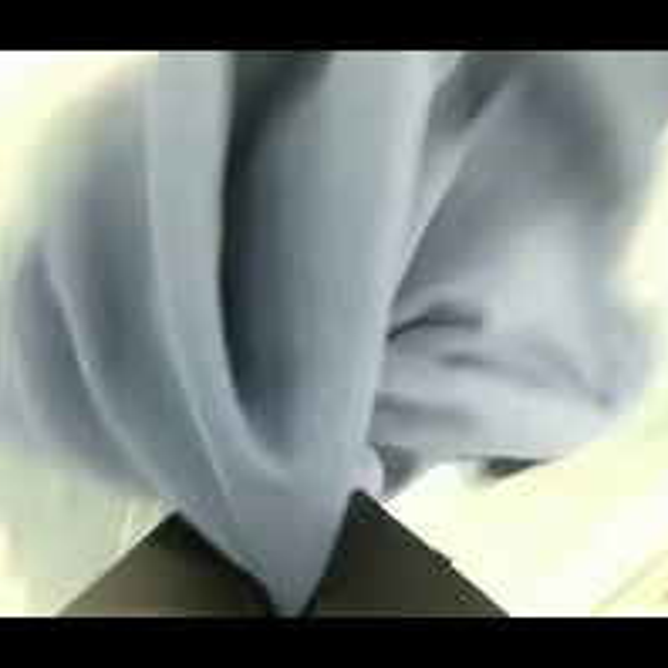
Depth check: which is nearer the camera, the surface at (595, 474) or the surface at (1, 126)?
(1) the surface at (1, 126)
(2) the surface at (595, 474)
1

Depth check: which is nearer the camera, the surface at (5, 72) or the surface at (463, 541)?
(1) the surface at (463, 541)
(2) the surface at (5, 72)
2

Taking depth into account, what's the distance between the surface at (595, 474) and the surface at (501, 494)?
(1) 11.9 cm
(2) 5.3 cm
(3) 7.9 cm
3

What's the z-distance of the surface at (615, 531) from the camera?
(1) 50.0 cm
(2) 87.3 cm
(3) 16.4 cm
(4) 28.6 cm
1

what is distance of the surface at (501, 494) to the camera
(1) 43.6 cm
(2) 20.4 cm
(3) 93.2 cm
1

